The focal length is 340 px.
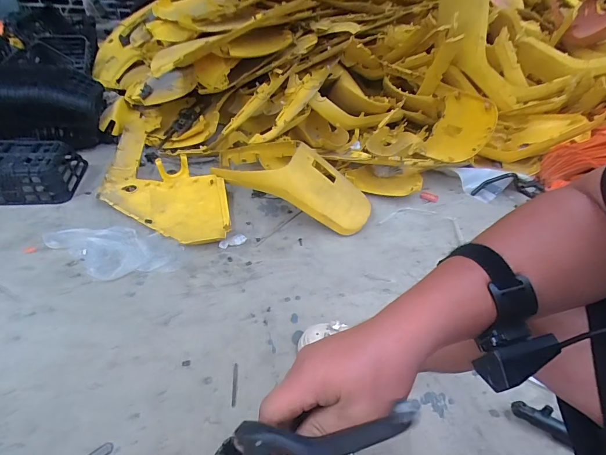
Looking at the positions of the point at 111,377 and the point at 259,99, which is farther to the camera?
the point at 259,99

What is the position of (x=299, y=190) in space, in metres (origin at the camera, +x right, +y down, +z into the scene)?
(-0.010, -0.119, 1.095)

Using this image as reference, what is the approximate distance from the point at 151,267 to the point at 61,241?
30.0 cm

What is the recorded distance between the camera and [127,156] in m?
1.352

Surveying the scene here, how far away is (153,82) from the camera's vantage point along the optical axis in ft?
5.240

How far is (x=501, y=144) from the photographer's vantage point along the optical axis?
5.685 feet

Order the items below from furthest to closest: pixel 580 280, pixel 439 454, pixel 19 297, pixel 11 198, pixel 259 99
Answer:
pixel 259 99 > pixel 11 198 > pixel 19 297 > pixel 439 454 > pixel 580 280

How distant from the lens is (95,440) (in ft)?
2.131

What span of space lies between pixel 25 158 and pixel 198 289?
0.804 meters

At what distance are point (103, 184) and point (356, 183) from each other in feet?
3.040

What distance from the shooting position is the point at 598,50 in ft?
6.075

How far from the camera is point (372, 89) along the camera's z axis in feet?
6.216

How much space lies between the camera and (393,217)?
4.086ft

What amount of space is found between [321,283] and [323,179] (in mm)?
369

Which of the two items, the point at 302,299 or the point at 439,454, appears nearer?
the point at 439,454

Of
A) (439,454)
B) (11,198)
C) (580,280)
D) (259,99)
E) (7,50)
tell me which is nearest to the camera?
(580,280)

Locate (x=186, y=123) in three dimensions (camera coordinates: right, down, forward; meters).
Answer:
(-0.534, -0.473, 1.543)

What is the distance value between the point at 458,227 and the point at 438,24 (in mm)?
994

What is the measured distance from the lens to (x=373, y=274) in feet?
3.374

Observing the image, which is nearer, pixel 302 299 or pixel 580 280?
pixel 580 280

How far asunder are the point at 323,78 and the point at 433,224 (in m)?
0.805

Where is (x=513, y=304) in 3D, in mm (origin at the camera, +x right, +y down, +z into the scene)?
(172, 63, 276)

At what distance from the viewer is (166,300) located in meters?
0.905
